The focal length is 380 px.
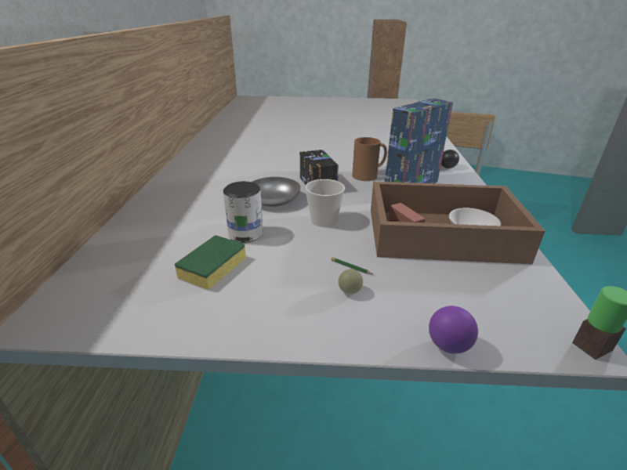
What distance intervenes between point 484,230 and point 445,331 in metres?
0.273

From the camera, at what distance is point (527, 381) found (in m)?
0.534

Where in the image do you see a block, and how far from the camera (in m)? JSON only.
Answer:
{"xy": [596, 340], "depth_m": 0.537}

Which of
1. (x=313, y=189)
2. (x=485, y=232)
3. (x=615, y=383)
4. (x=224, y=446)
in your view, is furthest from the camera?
(x=224, y=446)

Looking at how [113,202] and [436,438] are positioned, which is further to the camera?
[436,438]

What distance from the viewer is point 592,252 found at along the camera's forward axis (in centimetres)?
240.7

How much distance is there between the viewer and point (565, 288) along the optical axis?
680 mm

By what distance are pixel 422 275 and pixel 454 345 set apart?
0.673ft

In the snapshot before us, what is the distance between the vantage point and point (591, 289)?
6.880 feet

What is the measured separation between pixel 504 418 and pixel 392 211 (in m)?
1.088

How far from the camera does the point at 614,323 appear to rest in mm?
517

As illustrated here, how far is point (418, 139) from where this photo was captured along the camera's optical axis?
919mm

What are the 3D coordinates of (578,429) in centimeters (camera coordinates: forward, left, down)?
(140.7, -97.3, 71.5)

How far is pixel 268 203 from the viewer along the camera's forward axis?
90.0 cm

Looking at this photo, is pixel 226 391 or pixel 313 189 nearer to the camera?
pixel 313 189

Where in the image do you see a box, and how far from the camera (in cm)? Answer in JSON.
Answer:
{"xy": [317, 166], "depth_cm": 95.6}

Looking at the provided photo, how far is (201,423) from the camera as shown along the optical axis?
1.413 metres

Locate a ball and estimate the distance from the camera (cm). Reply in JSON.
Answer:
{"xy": [450, 159], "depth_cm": 112.6}

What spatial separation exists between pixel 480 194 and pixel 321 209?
0.369 metres

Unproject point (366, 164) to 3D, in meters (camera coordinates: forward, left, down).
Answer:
(1.048, -0.145, -0.194)
